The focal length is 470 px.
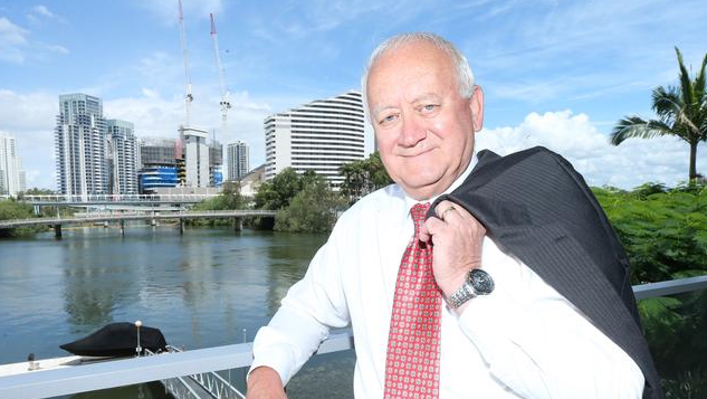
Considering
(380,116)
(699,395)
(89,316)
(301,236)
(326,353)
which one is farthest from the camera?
(301,236)

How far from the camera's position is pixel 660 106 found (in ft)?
30.2

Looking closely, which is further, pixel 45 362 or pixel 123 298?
pixel 123 298

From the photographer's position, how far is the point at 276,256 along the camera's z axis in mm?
31361

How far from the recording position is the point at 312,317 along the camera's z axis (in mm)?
1314

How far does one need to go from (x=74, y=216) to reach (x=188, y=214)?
16.0m

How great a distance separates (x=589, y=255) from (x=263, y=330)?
0.82 metres

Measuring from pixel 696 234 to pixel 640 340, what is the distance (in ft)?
8.94

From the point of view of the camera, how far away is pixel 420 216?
1156 millimetres

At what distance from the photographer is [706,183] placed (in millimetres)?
5456

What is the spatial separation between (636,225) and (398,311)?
2.81 m

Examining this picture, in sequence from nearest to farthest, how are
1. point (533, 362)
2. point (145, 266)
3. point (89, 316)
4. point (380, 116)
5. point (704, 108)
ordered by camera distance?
point (533, 362) < point (380, 116) < point (704, 108) < point (89, 316) < point (145, 266)

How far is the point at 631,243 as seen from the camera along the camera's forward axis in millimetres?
3256

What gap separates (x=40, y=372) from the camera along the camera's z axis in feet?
3.53

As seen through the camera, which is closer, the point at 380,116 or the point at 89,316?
the point at 380,116

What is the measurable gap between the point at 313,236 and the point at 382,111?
145 ft

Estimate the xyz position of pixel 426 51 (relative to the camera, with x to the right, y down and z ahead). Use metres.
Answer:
(0.17, -0.35, 1.12)

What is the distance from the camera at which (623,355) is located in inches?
28.8

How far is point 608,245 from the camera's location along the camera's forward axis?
0.82 m

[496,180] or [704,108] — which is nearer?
[496,180]

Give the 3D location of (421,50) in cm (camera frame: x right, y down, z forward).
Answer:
(16, -35, 112)

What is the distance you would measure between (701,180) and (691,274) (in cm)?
398

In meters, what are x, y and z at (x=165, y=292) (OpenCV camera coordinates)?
(-8.57, 4.23, 21.38)
